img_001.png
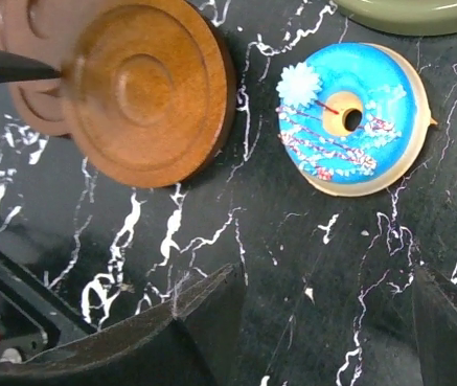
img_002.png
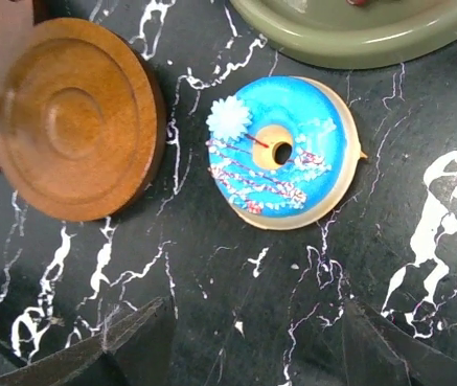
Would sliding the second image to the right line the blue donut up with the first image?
yes

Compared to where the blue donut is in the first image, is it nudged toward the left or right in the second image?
left

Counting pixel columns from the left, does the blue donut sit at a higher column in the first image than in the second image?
yes

